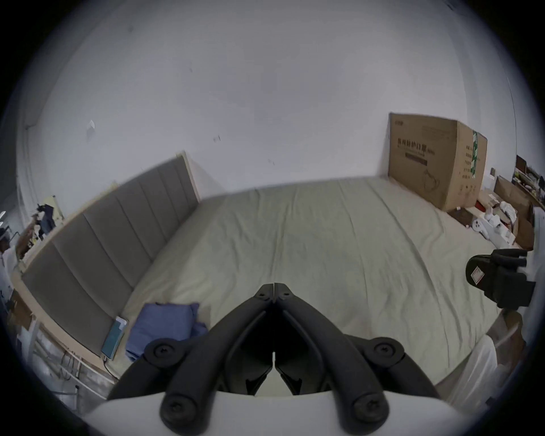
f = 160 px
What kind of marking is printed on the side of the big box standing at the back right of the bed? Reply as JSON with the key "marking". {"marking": "dark printed characters"}
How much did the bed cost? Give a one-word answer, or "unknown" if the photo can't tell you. Unknown
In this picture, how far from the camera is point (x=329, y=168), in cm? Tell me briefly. Roughly 105.0 centimetres.
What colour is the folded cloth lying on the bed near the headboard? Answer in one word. Blue
